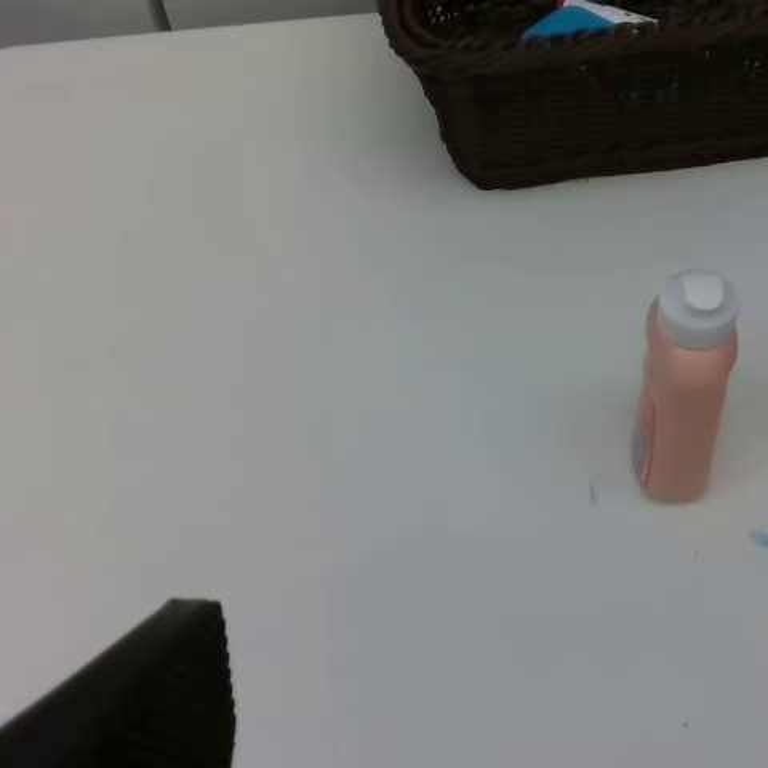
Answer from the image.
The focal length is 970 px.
In the real world, how wide is the pink bottle, in centimeters? Round it. Don't use digits.
=> Three centimetres
I need to know which is nearer the camera, the pink bottle or the dark basket located at [732, 79].
=> The pink bottle
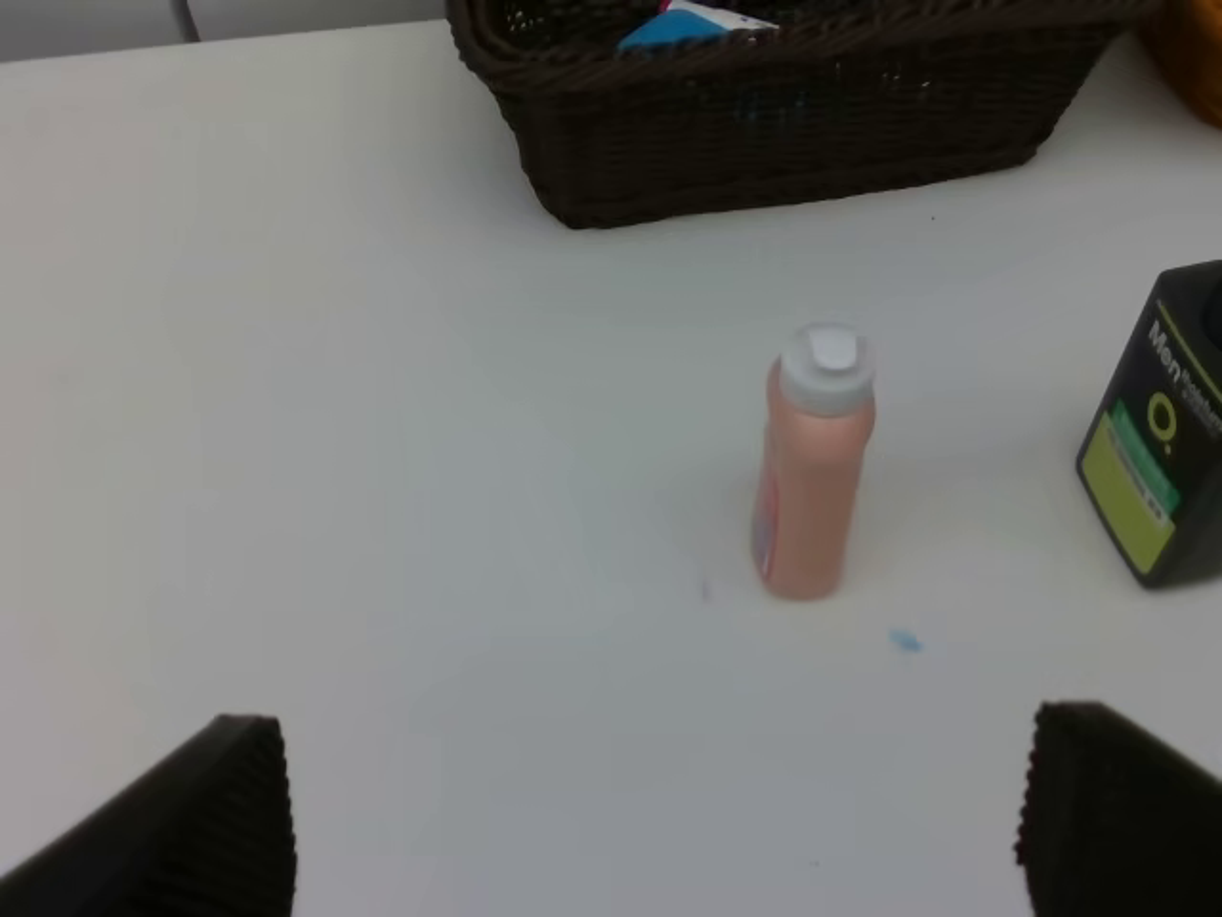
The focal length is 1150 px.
I need to know which is nearer the camera, the dark basket or the black bottle located at [1152, 449].
=> The black bottle
